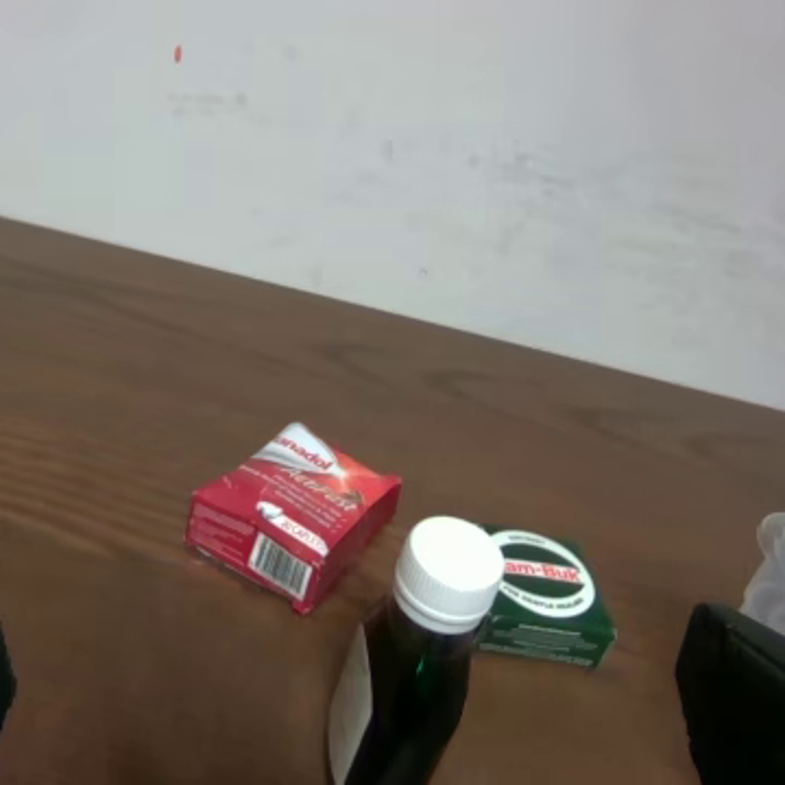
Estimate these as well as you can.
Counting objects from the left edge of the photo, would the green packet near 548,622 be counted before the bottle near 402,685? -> no
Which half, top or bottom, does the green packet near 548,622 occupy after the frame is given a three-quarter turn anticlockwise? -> bottom
